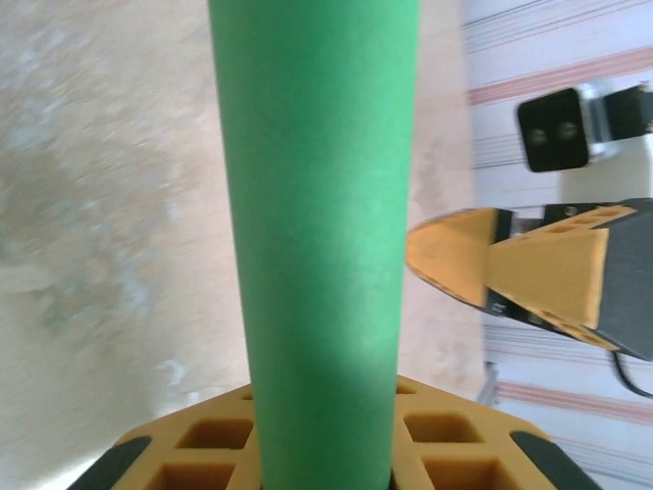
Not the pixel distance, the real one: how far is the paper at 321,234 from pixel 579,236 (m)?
0.131
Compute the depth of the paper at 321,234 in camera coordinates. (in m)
0.042
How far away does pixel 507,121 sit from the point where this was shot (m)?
0.632
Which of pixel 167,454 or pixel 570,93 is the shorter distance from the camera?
pixel 167,454
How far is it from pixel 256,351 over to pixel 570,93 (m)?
0.216
